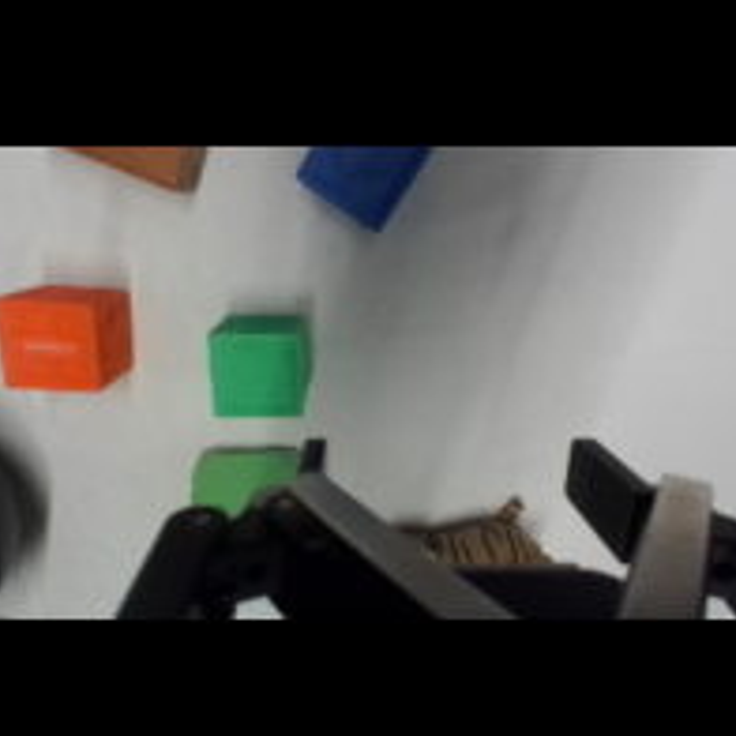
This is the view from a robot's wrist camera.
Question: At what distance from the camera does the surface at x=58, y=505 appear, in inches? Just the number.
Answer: 13.5

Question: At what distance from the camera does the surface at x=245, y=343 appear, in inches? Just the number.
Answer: 10.0

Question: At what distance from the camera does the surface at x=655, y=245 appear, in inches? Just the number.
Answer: 12.5

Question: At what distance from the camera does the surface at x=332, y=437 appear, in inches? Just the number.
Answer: 13.5

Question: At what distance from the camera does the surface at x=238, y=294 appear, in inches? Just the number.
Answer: 12.3

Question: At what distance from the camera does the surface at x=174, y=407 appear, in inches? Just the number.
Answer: 13.0

